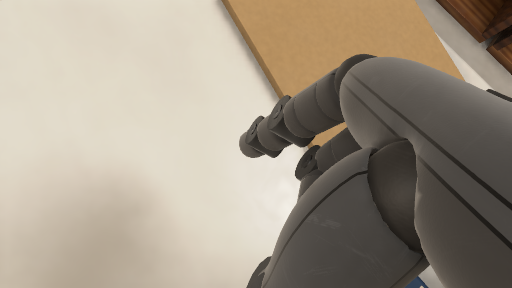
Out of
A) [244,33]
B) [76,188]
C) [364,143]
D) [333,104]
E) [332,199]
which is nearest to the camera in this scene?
[332,199]

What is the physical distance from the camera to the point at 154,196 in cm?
30.8

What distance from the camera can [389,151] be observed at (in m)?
0.09

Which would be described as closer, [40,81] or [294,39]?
[40,81]

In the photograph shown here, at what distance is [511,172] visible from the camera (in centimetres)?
6.3

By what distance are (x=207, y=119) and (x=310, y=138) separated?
0.17 m

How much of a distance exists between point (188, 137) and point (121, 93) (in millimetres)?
62

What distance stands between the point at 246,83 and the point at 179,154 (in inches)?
3.34

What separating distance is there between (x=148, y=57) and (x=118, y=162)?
0.293 feet

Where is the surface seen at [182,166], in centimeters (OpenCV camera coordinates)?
(-5.8, 1.8, 31.9)

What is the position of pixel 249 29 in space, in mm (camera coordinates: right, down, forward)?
(-6, -98, 349)

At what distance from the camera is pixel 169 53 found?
338 mm

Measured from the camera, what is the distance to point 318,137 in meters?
0.34

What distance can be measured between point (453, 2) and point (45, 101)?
5.018 feet

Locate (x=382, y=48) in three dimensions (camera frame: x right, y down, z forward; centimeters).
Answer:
(11.9, -9.0, 38.3)

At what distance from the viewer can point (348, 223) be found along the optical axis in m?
0.09

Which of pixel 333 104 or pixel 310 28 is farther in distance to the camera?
pixel 310 28

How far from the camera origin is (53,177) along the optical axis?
11.52 inches

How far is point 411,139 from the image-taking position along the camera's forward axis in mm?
85

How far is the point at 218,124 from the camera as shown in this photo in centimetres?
33.5

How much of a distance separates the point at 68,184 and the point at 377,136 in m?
0.26

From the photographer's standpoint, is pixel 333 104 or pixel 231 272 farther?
pixel 231 272

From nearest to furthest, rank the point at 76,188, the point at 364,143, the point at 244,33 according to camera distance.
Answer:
the point at 364,143, the point at 76,188, the point at 244,33
